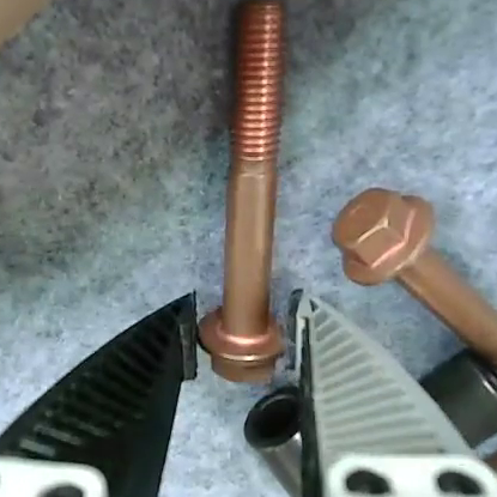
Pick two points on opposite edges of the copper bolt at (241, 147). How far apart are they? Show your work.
True span ≈ 7.1 cm
Opposite edges: (240, 381), (243, 4)
Span in pixels = √((243 - 240)² + (381 - 4)²) = 377 px
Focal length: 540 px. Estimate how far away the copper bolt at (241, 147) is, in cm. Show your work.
Distance = focal length × true span / span in pixels = 540 × 7.1 / 377 = 10.2 cm
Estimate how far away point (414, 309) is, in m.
0.122
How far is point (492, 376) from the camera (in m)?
0.118
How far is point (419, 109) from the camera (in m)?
0.103
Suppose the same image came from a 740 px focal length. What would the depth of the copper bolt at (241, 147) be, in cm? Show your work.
Distance = focal length × true span / span in pixels = 740 × 7.1 / 377 = 13.9 cm
